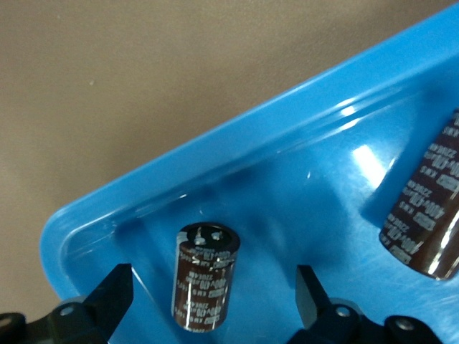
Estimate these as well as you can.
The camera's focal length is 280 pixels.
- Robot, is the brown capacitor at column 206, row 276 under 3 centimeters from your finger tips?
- No.
